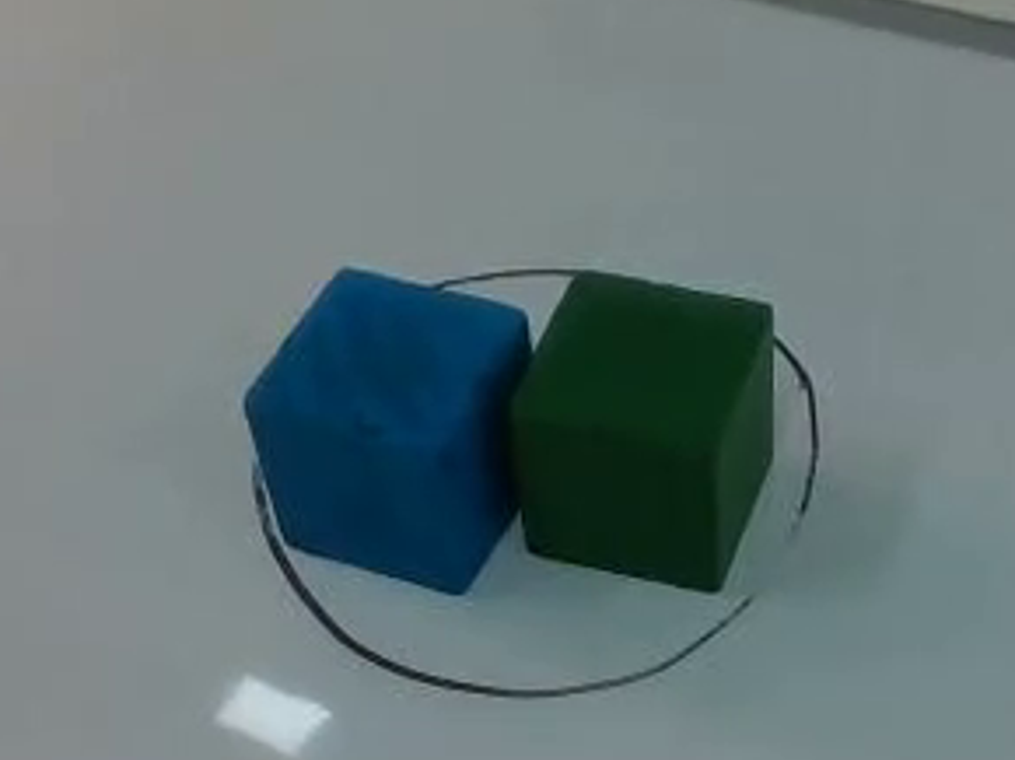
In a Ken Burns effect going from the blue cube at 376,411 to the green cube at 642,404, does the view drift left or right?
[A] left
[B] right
B
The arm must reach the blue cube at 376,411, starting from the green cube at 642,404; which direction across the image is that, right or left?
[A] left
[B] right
A
